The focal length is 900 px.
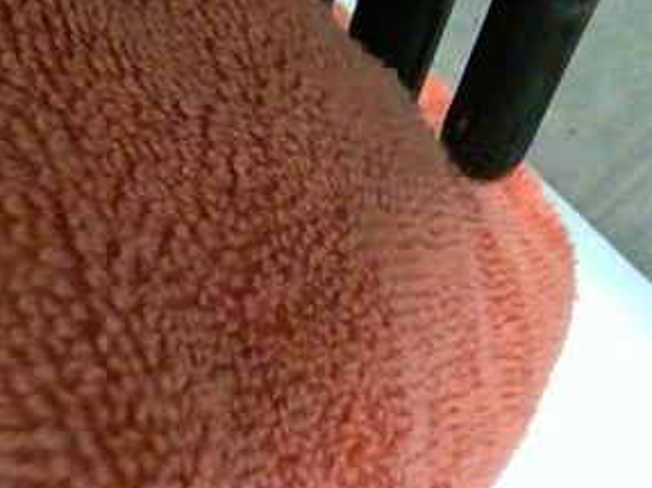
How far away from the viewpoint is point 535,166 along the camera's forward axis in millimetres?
663

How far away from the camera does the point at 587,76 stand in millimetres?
648

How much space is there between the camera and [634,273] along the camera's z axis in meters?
0.580

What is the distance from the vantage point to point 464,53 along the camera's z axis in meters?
0.693
